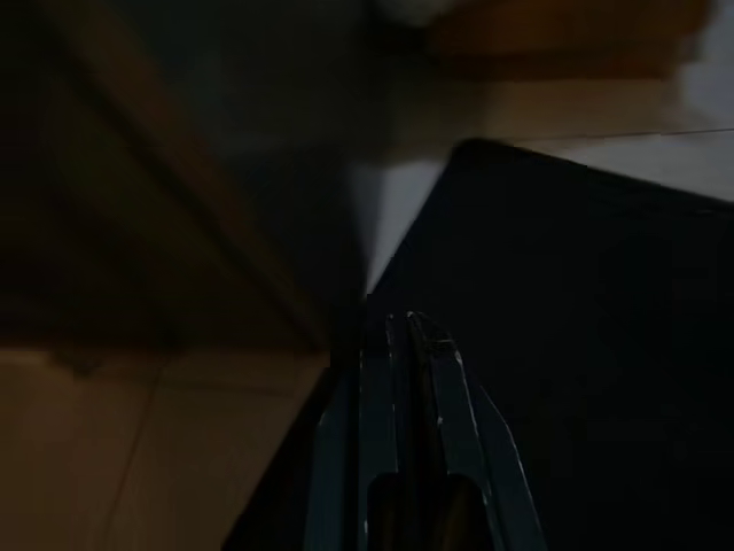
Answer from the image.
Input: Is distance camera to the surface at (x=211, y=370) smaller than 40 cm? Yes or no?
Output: no
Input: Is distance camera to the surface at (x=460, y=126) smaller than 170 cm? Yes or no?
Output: yes
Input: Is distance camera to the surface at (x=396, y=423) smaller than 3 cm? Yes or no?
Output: no
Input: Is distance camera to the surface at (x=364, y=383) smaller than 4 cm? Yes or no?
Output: no
